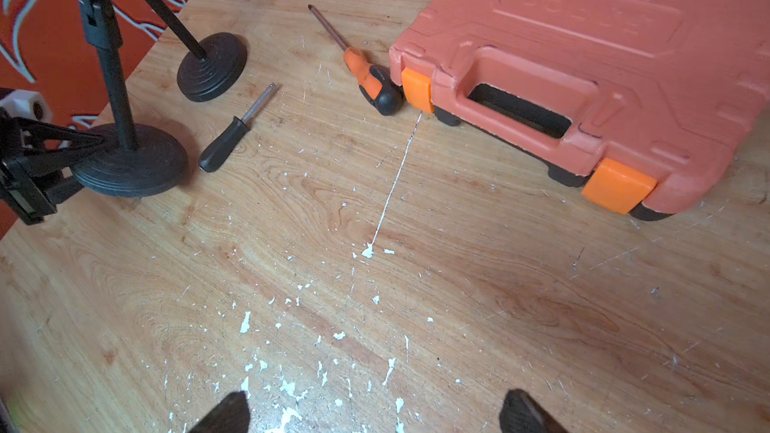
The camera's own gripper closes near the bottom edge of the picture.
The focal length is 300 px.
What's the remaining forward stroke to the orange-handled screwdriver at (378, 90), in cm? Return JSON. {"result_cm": 27.9}
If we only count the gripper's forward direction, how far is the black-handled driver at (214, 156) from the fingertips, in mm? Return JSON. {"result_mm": 316}
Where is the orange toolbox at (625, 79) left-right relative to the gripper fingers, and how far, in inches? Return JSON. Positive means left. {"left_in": -7.0}
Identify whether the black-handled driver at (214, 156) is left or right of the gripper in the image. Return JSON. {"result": "left"}
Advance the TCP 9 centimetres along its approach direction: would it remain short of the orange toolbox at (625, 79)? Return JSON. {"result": true}
